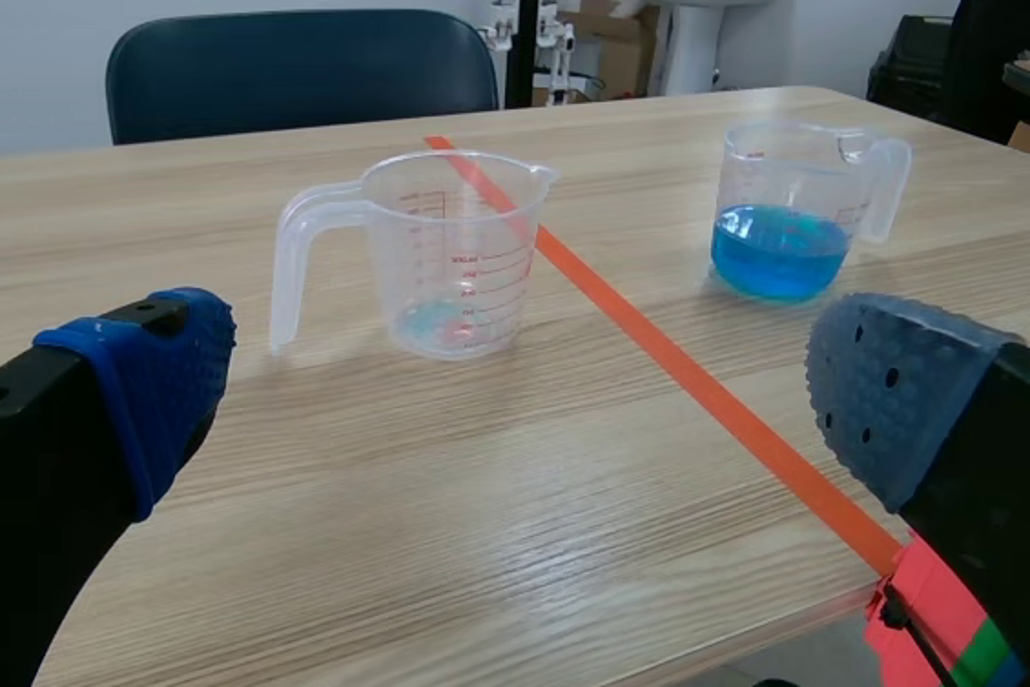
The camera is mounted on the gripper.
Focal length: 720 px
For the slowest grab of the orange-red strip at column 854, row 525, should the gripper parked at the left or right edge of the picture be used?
Left
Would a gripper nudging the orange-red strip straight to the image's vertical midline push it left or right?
Left
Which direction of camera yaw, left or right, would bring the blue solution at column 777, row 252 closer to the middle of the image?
Right
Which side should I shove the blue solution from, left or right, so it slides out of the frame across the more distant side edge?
Right
